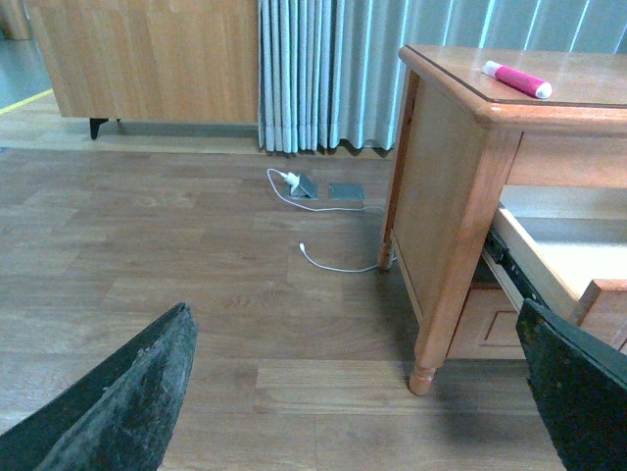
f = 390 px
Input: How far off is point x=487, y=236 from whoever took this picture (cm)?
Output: 48.6 cm
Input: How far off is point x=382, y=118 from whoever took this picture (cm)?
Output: 159.4 cm
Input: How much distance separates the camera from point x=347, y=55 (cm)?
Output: 146.6 cm
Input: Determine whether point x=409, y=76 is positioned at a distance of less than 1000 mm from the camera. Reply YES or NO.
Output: YES
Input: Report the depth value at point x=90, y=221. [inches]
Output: 45.3 in
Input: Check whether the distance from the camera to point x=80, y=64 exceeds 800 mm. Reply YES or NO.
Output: YES
